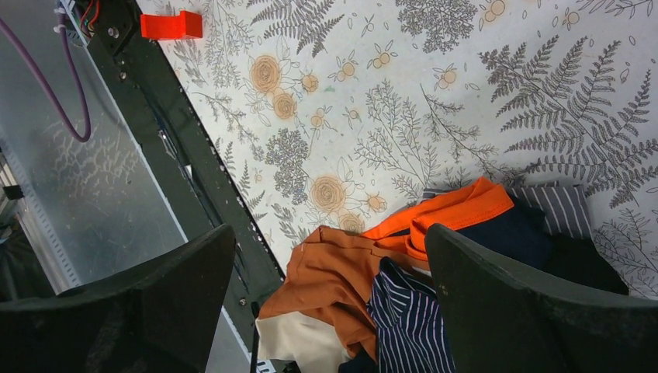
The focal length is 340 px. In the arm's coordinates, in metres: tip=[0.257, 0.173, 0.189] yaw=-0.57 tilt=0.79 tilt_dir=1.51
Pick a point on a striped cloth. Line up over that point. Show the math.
Striped cloth: pixel (403, 305)
Where the gripper would land: (420, 172)
Offset right in the picture ≈ 0.008 m, ignoring height (the point only appears left of the landing spot because of the viewpoint)
Offset up in the picture ≈ -0.094 m
Picture right, in the arm's axes = (cos(yaw), sin(yaw)) = (cos(-0.57), sin(-0.57)) = (0.842, -0.540)
Picture up, in the arm's axes = (-sin(yaw), cos(yaw)) = (0.540, 0.842)
Move = offset right × picture right + offset up × picture up = 0.008 × (0.842, -0.540) + (-0.094) × (0.540, 0.842) = (-0.044, -0.083) m
Goal = tip + move = (0.257, 0.173) + (-0.044, -0.083) = (0.213, 0.090) m
Distance to move = √((-0.044)² + (-0.083)²) = 0.094 m
Lined up before moving (within 0.02 m)? 0.094 ≥ 0.02, so no
